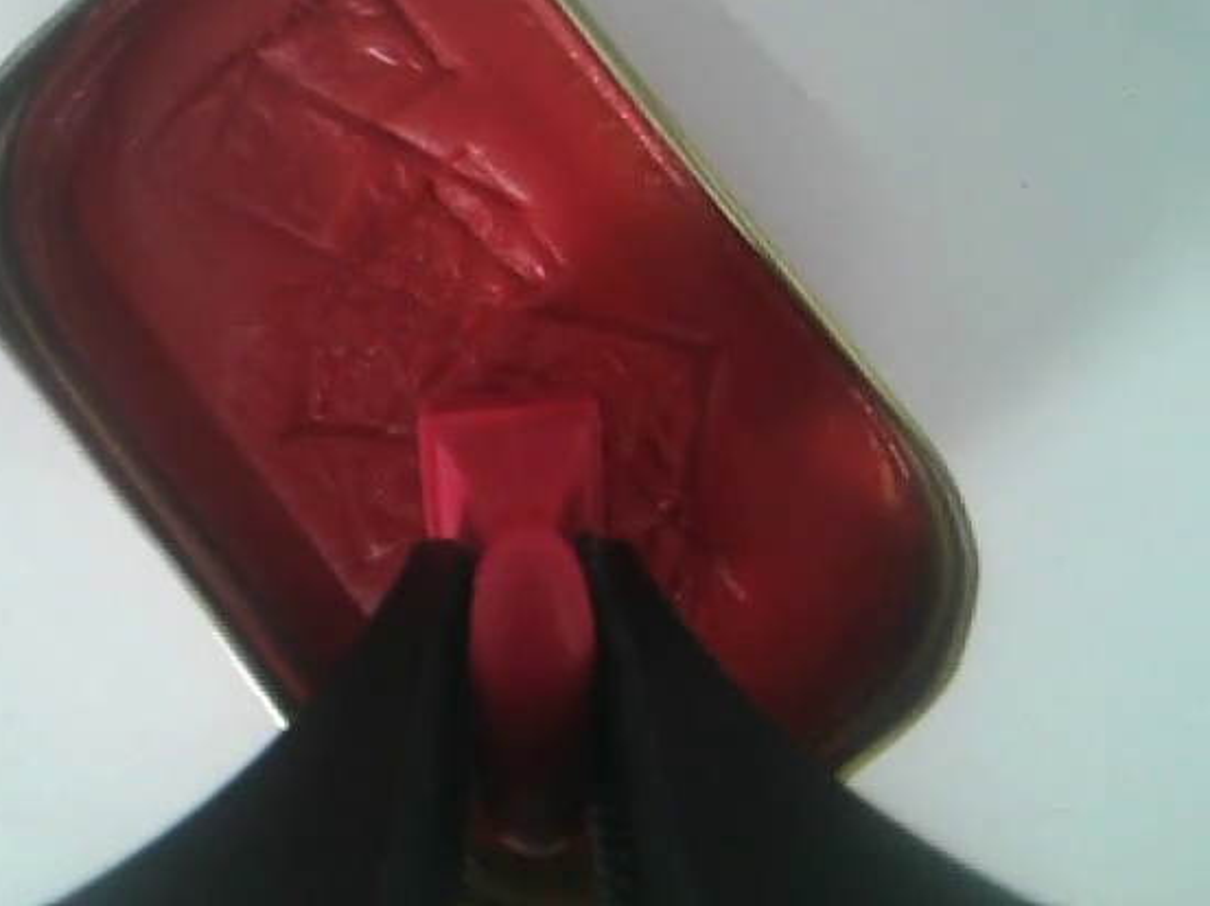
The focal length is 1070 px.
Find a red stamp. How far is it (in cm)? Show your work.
Position in the image: (510, 467)
Endpoints: (423, 481), (602, 465)
Apparent size = sqrt((602 - 423)^2 + (481 - 465)^2) = 180 px
True size: about 1.9 cm
Depth = focal length * true size / apparent size = 1070 * 1.9 / 180 = 11.3 cm
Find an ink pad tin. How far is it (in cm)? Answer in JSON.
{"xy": [250, 250], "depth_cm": 15.9}
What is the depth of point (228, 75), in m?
0.154
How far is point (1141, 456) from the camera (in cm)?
17.2
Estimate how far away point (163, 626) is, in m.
0.176
